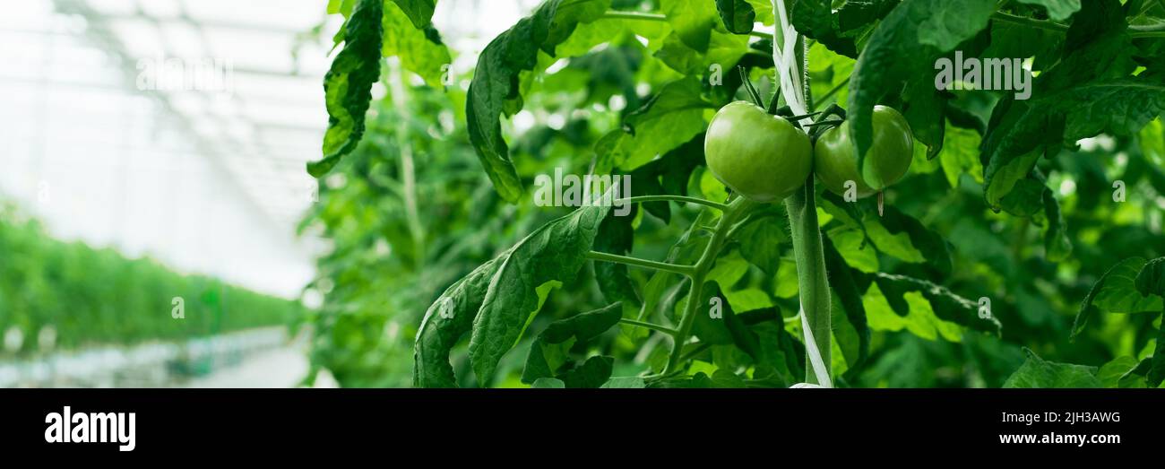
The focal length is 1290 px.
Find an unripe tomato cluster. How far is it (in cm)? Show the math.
Pixel: (792, 155)
Opposite edges: (703, 151), (911, 158)
Size in pixels = √((911 − 703)² + (158 − 151)²) = 208 px
True size ≈ 12.8 cm
Distance = focal length × true size / size in pixels = 1290 × 12.8 / 208 = 79.4 cm
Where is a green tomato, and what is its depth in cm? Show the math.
Pixel: (757, 153)
Opposite edges: (709, 125), (805, 178)
Size in pixels = √((805 − 709)² + (178 − 125)²) = 110 px
True size ≈ 6.8 cm
Distance = focal length × true size / size in pixels = 1290 × 6.8 / 110 = 79.7 cm
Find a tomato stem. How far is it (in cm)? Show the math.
Pixel: (811, 273)
Opposite edges: (808, 178), (823, 380)
Size in pixels = √((823 − 808)² + (380 − 178)²) = 203 px
True size ≈ 13.6 cm
Distance = focal length × true size / size in pixels = 1290 × 13.6 / 203 = 86.4 cm
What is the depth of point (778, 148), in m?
0.784
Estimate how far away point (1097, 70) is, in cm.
86.5
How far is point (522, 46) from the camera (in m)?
0.960
